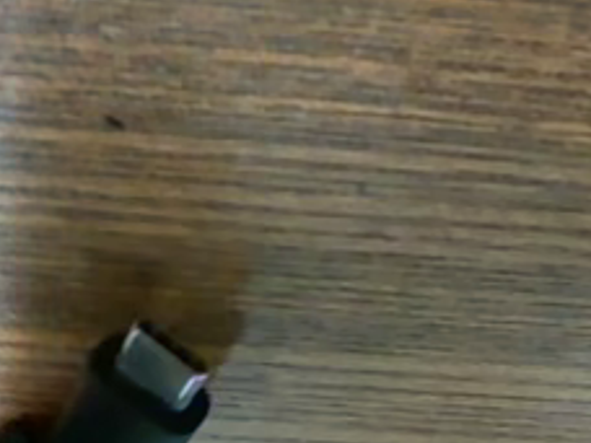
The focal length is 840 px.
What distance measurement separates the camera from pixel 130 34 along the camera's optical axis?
6.4cm

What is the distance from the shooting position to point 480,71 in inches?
2.45

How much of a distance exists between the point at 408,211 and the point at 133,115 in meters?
0.024

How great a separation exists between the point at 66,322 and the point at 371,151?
37 millimetres

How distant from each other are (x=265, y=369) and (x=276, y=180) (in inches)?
0.98

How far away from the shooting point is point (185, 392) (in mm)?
88

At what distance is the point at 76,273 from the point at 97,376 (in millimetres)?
12

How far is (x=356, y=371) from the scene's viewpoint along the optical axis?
0.087 meters

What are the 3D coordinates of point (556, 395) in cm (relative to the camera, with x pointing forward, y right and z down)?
(8.6, 2.7, 1.8)

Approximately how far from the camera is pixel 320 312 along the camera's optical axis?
8.2 cm

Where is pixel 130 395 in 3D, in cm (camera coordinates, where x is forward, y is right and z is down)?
(8.8, -1.6, 1.7)

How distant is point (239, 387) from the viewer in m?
0.091

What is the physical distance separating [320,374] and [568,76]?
1.63 inches

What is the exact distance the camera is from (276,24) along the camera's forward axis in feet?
0.203

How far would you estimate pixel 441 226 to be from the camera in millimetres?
73

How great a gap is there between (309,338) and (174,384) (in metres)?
0.014

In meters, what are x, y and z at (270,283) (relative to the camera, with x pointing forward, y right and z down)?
(0.080, -0.002, 0.006)

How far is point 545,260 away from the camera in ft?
0.242
